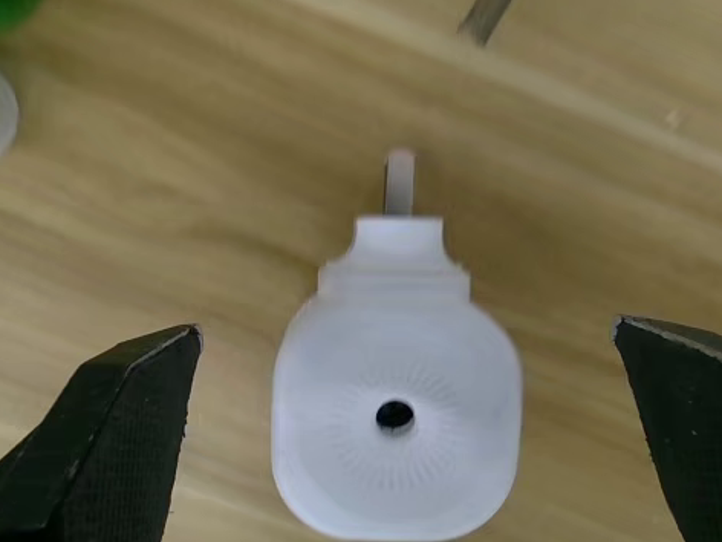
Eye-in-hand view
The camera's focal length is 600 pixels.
How far does the spot at (216, 130) lie from the point of view of this shot? No need to be exact. Reply in plain English. Answer: Measured from the camera, the spot at (216, 130) is 18cm away.
How far does the spot at (57, 65) lie from the point of view of this shot? No need to be exact. Reply in plain English. Answer: Measured from the camera, the spot at (57, 65) is 17cm away.
How far does the spot at (162, 238) lie from the point of view of this shot? No need to be exact. Reply in plain English. Answer: Measured from the camera, the spot at (162, 238) is 18cm away.
